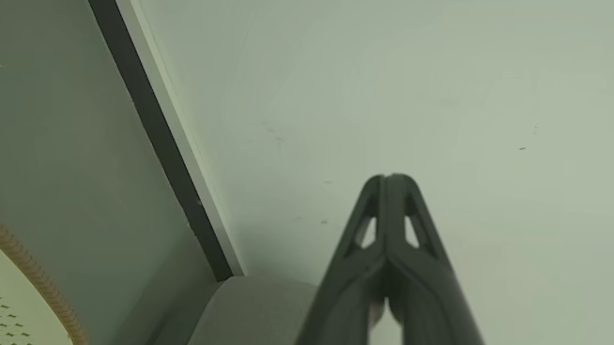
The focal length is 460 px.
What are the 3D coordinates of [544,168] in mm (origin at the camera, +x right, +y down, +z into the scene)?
(286, -5, 509)

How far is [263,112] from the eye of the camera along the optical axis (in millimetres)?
612

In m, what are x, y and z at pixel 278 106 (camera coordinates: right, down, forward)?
(-0.034, -0.085, 0.598)

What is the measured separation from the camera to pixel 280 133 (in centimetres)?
61.8

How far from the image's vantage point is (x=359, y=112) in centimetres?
55.4

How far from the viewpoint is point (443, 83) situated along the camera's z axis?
0.50 metres

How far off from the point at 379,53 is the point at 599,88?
0.24m

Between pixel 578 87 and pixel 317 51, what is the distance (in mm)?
296

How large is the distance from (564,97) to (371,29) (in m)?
0.23

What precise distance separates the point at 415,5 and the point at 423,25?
23 millimetres

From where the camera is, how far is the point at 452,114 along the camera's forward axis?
50.9 cm

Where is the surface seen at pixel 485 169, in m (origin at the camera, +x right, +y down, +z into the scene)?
(0.218, -0.004, 0.527)

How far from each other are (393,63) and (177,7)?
0.27 meters

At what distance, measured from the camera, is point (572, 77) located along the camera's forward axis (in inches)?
17.48

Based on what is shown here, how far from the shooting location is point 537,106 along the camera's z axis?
0.47m

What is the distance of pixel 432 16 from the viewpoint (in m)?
0.47

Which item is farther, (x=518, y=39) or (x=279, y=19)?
(x=279, y=19)

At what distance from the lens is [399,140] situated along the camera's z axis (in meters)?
0.55

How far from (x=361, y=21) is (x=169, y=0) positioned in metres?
0.24
